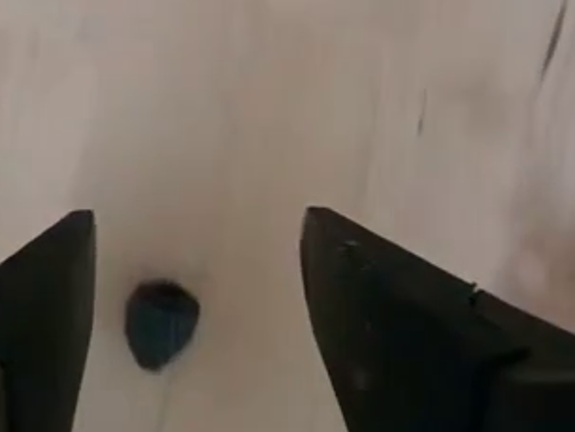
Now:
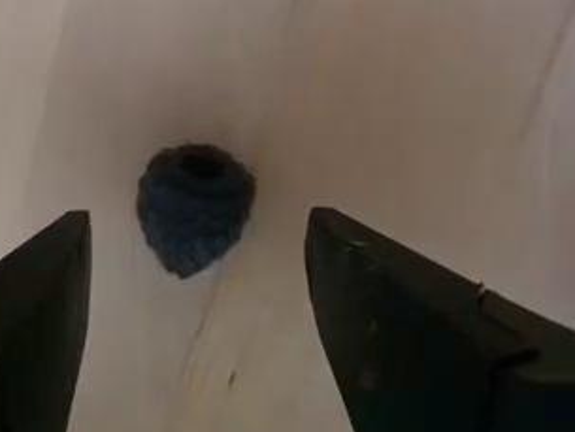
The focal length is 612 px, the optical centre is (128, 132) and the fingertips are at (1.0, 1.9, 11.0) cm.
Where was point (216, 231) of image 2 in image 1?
[179, 336]
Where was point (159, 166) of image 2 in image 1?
[140, 294]
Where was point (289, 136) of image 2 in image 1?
[220, 276]
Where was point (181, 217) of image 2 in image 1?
[151, 323]
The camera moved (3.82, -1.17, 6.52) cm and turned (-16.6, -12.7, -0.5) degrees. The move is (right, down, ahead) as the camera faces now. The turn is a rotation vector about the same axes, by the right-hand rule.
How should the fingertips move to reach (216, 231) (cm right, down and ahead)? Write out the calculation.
Match in image 1: (179, 336)
Lens distortion: small
With the camera's turn undone = (179, 336) rotated by (16.6, 12.7, 0.5) degrees = (314, 156)
Disparity in x = 314 - 216 = 98 px
Pixels from centre = 314 - 128 = 186 px
Depth = (focal length * move right - pixels from centre * move ahead) / disparity = (612 * 3.82 - 186 * 6.52) / 98 = (2337.84 - 1212.72) / 98 = 1125.12 / 98 = 11.5 cm
Right of the camera = (x - centre x) * depth / focal length = (216 - 128) * 11.5 / 612 = 1.7 cm
Down from the camera = (y - centre y) * depth / focal length = (231 - 132) * 11.5 / 612 = 1.9 cm
From the fingertips = (right, down, depth) - fingertips = (1.7, 1.9, 11.5) - (1.0, 1.9, 11.0) = (0.7, 0.0, 0.5) cm
Would closing now pinch that exact spot? maybe
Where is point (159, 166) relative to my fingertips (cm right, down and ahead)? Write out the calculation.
Match in image 1: (140, 294)
Lens distortion: small
With the camera's turn undone = (140, 294) rotated by (16.6, 12.7, 0.5) degrees = (276, 115)
Disparity in x = 276 - 159 = 117 px
Pixels from centre = 276 - 128 = 148 px
Depth = (focal length * move right - pixels from centre * move ahead) / disparity = (612 * 3.82 - 148 * 6.52) / 117 = (2337.84 - 964.96) / 117 = 1372.88 / 117 = 11.7 cm
Right of the camera = (x - centre x) * depth / focal length = (159 - 128) * 11.7 / 612 = 0.6 cm
Down from the camera = (y - centre y) * depth / focal length = (166 - 132) * 11.7 / 612 = 0.6 cm
From the fingertips = (right, down, depth) - fingertips = (0.6, 0.6, 11.7) - (1.0, 1.9, 11.0) = (-0.4, -1.3, 0.7) cm
Would closing now pinch that exact spot? maybe
